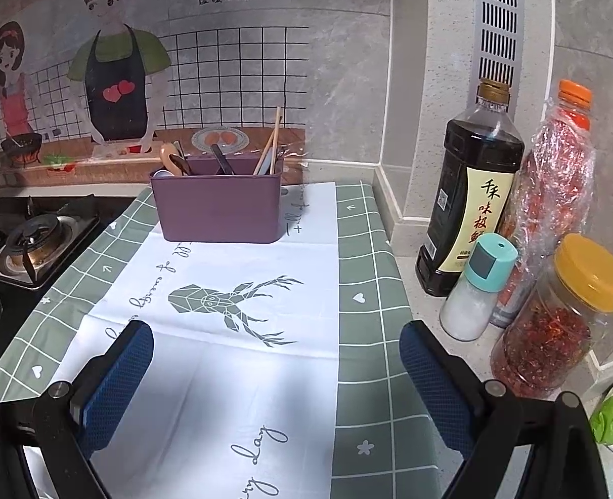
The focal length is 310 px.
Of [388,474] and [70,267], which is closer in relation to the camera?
[388,474]

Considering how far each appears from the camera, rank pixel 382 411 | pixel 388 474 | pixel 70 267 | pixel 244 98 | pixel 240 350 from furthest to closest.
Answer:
pixel 244 98, pixel 70 267, pixel 240 350, pixel 382 411, pixel 388 474

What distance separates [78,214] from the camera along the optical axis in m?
0.450

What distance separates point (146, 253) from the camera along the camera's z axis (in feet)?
1.385

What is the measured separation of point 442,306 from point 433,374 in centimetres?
29.3

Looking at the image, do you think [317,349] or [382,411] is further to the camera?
[317,349]

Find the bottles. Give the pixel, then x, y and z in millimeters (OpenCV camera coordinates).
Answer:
(470,194), at (175, -55, 293)

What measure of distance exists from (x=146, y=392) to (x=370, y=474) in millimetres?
216

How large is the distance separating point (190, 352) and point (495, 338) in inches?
13.95

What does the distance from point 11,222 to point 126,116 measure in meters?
0.371

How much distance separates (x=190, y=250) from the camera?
43.5cm

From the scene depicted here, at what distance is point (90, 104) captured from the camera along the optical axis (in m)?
0.509

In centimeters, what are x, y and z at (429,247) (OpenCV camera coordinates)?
(15.7, -0.1, 37.6)

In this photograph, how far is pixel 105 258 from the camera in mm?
394

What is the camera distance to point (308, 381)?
280 mm

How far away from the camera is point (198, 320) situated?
13.08 inches

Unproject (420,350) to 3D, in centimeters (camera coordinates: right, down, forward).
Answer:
(4.0, 3.5, 9.8)

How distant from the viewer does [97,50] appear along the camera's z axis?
0.436m
